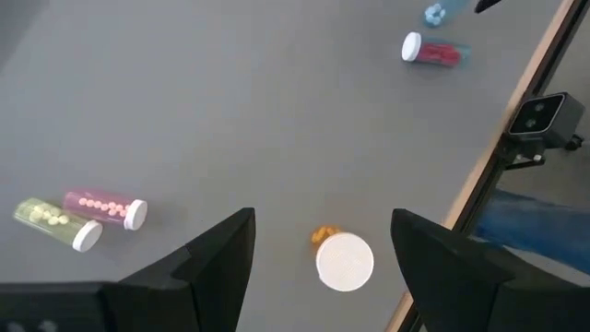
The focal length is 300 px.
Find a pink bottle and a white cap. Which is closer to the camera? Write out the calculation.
Pink bottle: pixel (101, 206), depth ≈ 26.8 cm
White cap: pixel (345, 262), depth ≈ 23.1 cm
Depths: 23.1 < 26.8
Answer: white cap
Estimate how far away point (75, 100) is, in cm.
27.2
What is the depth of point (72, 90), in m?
0.27
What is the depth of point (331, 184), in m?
0.30
